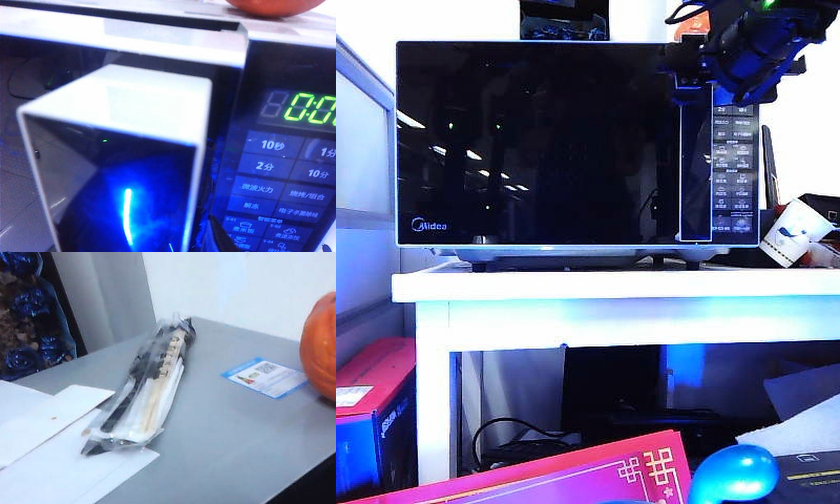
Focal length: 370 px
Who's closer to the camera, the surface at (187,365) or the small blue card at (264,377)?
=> small blue card at (264,377)
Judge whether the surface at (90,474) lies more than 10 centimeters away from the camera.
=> yes
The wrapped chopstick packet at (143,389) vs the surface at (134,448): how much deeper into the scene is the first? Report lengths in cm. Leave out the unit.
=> 5.3
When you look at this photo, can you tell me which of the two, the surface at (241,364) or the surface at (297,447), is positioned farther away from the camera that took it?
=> surface at (241,364)
